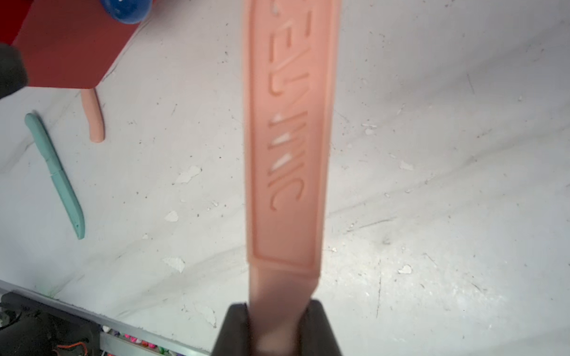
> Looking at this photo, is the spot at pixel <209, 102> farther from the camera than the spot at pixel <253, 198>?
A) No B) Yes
B
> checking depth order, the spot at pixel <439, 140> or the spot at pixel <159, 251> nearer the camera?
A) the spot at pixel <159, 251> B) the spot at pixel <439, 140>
B
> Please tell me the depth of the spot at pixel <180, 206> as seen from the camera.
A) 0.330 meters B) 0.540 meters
A
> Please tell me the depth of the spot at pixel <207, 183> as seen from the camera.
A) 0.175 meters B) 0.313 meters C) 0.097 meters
B
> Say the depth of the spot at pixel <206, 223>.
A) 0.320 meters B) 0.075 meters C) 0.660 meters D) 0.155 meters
A
